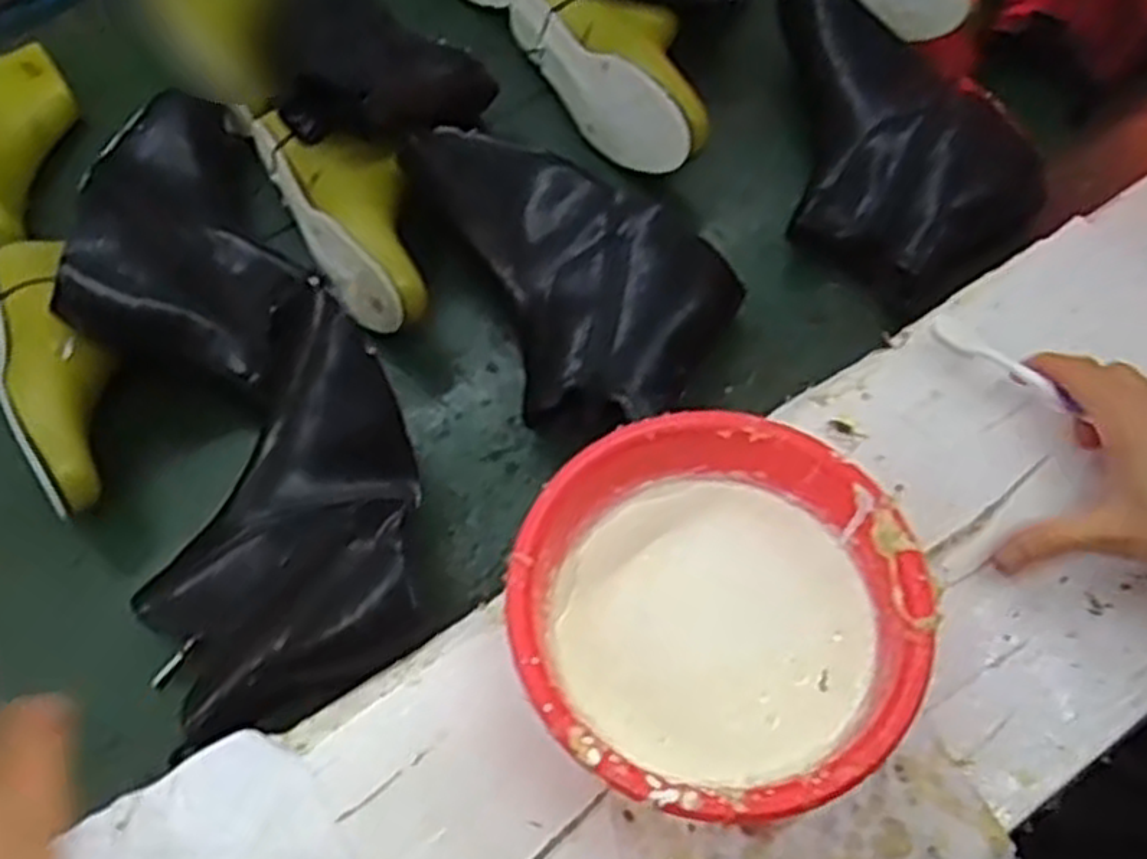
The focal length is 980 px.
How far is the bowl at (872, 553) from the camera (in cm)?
48.2
